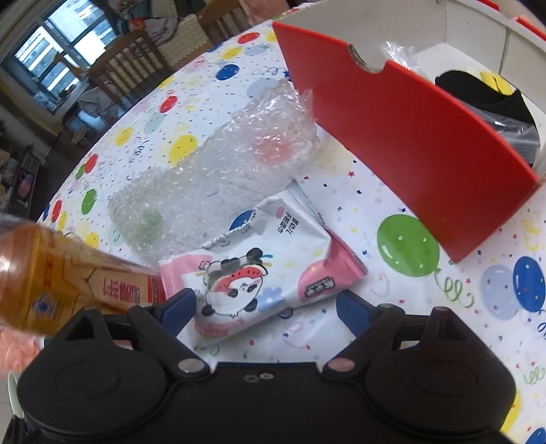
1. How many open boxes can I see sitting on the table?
There is one open box on the table.
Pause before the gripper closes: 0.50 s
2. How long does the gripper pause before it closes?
The gripper pauses for 0.50 s before it closes.
3. Which object lies further away from the lens, the point at [448, 144] or the point at [308, 60]?
the point at [308, 60]
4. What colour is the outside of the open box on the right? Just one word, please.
Red
5. What is the depth value of the red box at [409, 136]?
around 119mm
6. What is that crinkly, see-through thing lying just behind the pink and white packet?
It looks like a crumpled piece of clear plastic wrapping.
7. Tell me the distance from the camera to the pink-and-white tissue pack at [266, 269].
around 157mm
